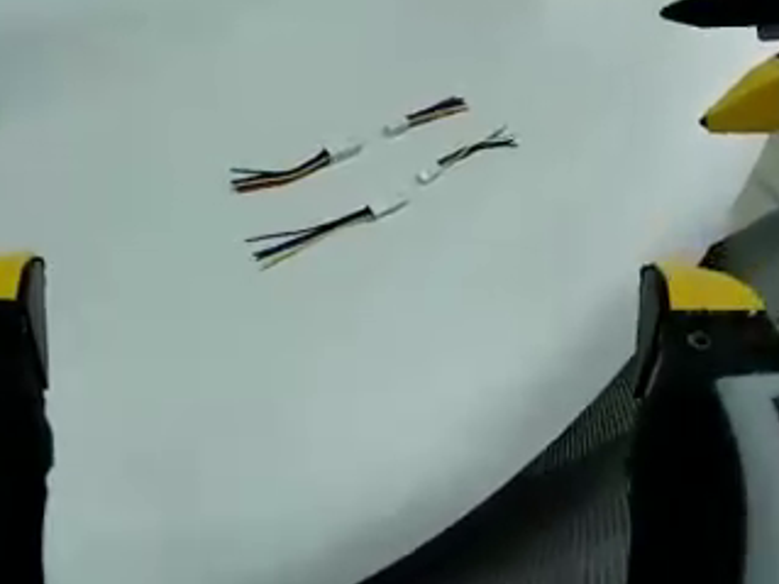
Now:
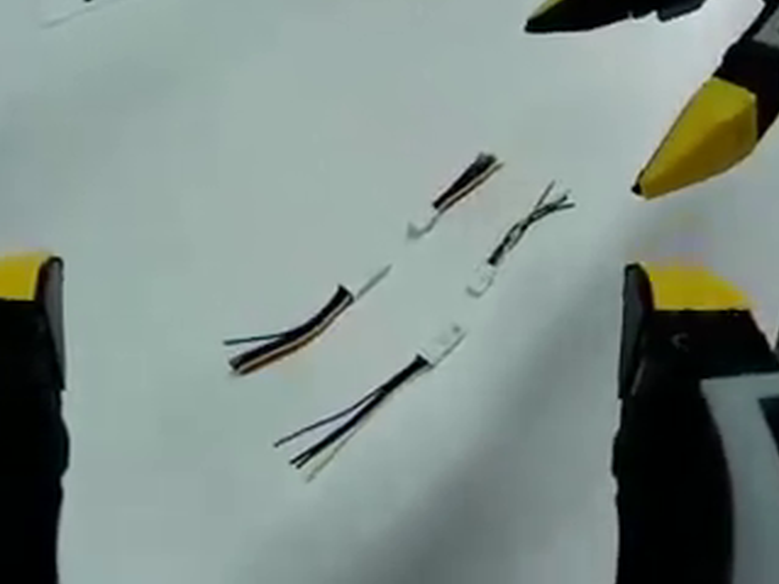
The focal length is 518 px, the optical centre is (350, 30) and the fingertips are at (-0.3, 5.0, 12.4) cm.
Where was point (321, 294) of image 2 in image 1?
[308, 153]
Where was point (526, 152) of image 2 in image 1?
[490, 101]
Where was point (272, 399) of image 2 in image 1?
[252, 211]
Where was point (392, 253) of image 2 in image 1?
[367, 138]
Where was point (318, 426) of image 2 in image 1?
[280, 235]
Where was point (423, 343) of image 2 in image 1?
[373, 200]
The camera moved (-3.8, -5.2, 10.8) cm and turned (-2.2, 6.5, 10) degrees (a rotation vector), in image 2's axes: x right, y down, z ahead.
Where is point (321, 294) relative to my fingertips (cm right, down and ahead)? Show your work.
Same point in image 1: (308, 153)
Lens distortion: too large to triangulate
Depth by eye ≈ 22.8 cm
Right of the camera ≈ -1.4 cm
Down from the camera ≈ 12.8 cm
Offset = (right, down, depth) − fingertips = (-1.4, 12.8, 22.8) − (-0.3, 5.0, 12.4) = (-1.1, 7.8, 10.4) cm
Between the fingers? no
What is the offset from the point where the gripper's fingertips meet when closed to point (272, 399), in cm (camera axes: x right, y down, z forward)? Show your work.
Same point in image 1: (252, 211)
Lens distortion: too large to triangulate
Depth by eye ≈ 18.0 cm
Right of the camera ≈ -3.4 cm
Down from the camera ≈ 15.9 cm
Offset = (right, down, depth) − fingertips = (-3.4, 15.9, 18.0) − (-0.3, 5.0, 12.4) = (-3.1, 10.9, 5.6) cm
Between the fingers? no
